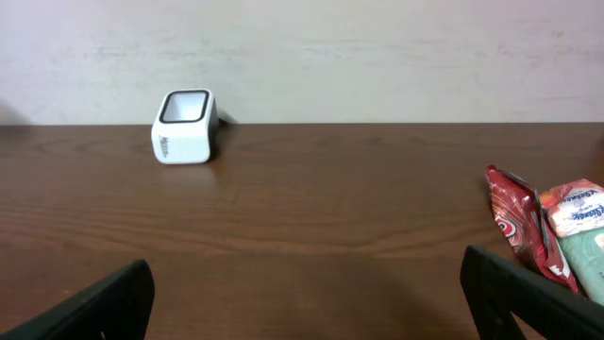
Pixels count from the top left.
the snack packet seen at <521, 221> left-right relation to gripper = Right.
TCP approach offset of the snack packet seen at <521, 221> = 20.6 cm.
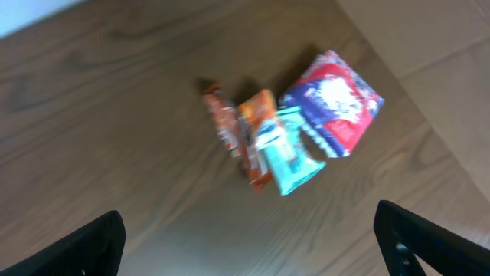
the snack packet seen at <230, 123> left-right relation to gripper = Left.
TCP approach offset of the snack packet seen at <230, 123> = 28.0 cm.
